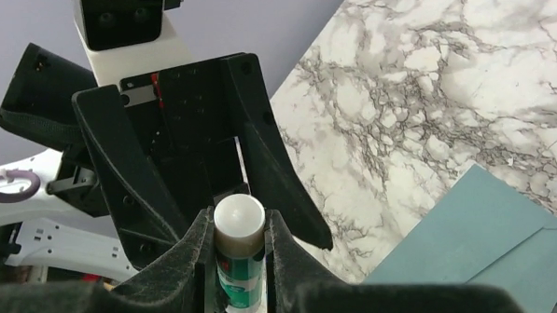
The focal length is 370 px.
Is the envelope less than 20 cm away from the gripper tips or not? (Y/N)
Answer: N.
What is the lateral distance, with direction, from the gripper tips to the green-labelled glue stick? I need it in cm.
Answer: left by 0.2
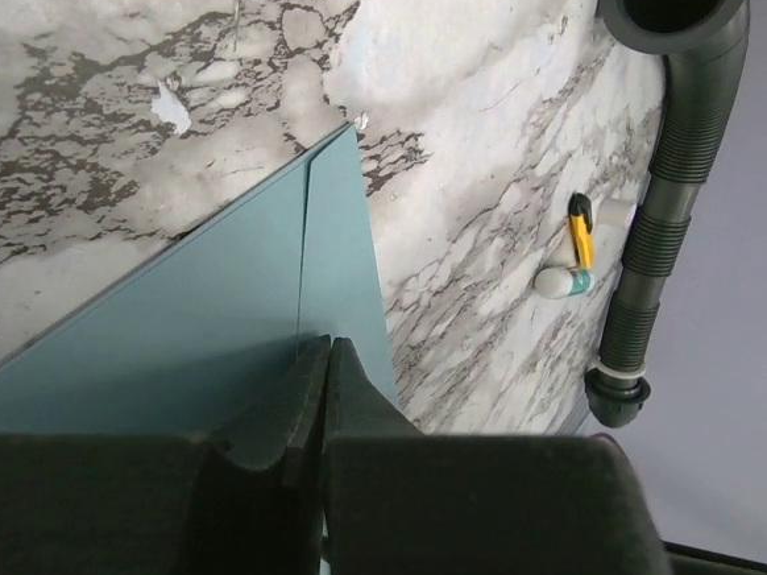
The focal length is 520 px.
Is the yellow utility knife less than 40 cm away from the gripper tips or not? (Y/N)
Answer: Y.
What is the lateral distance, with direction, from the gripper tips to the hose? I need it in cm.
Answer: right by 14.7
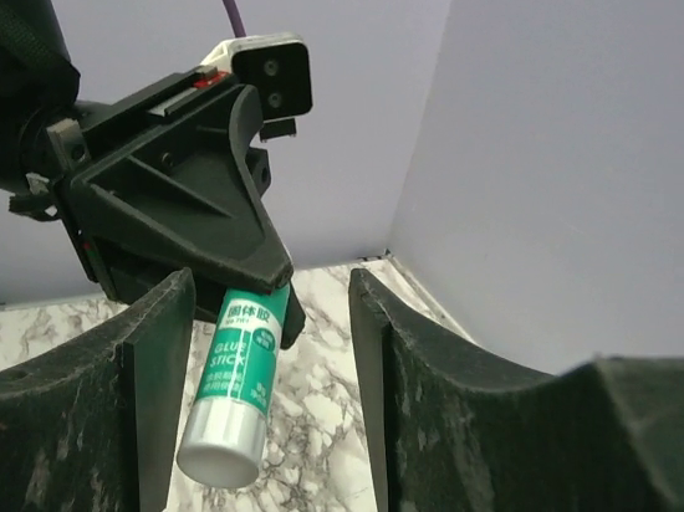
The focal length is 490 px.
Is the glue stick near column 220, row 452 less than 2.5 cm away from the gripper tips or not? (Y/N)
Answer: N.
